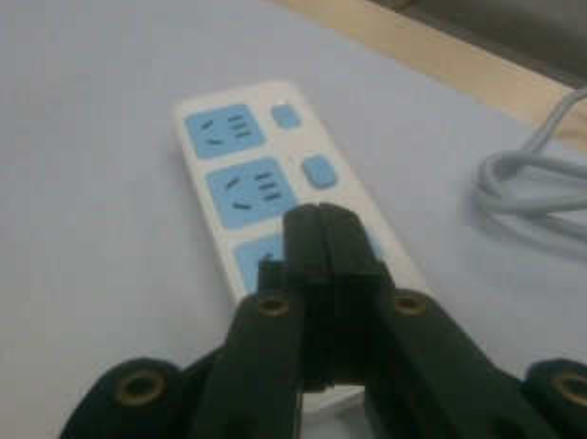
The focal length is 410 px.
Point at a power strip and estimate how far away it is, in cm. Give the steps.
Position in the image: (265, 160)
Edge pixels: (210, 229), (356, 179)
Apparent size = √((356 − 210)² + (229 − 179)²) = 154 px
Actual size ≈ 7.0 cm
Distance from the camera = focal length × actual size ÷ apparent size = 410 × 7.0 ÷ 154 = 18.6 cm
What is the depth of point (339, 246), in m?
0.09
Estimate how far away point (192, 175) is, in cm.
19.0
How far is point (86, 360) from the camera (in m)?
0.17
